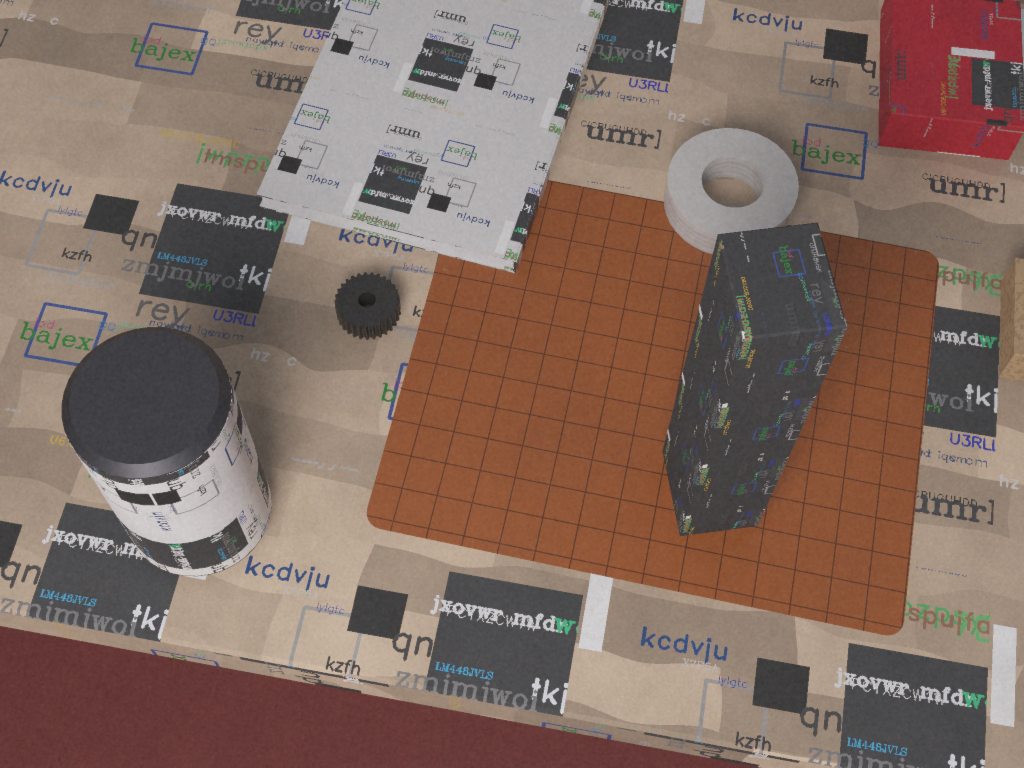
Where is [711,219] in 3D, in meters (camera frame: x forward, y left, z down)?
(0.720, -0.100, -0.083)

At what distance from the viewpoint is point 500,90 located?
76.4 cm

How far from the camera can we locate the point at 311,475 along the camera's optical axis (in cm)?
67.6

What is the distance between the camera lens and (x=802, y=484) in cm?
67.6

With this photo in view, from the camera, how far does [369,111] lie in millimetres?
756

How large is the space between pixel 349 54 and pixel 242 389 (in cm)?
20.1

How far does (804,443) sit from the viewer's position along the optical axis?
68.6cm

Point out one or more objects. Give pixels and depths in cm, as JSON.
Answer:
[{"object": "gear", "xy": [363, 296], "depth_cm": 71.0}, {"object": "can", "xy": [169, 449], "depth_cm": 54.8}]

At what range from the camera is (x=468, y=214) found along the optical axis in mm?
728

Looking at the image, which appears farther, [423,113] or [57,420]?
[423,113]

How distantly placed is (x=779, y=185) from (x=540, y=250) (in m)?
0.126

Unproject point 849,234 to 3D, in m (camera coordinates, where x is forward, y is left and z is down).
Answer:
(0.740, -0.174, -0.077)

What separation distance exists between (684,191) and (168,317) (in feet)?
0.874

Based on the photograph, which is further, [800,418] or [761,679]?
[761,679]

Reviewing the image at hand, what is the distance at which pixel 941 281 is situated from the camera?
2.387 ft

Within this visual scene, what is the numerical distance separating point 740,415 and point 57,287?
36.4 centimetres

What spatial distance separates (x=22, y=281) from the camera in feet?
2.369

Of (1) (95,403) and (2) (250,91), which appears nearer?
(1) (95,403)
